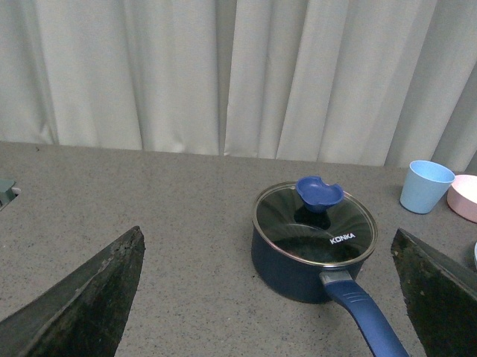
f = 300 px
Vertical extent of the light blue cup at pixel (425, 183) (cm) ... 7.9
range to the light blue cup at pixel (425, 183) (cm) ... 53.8
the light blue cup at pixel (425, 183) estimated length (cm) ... 11.1
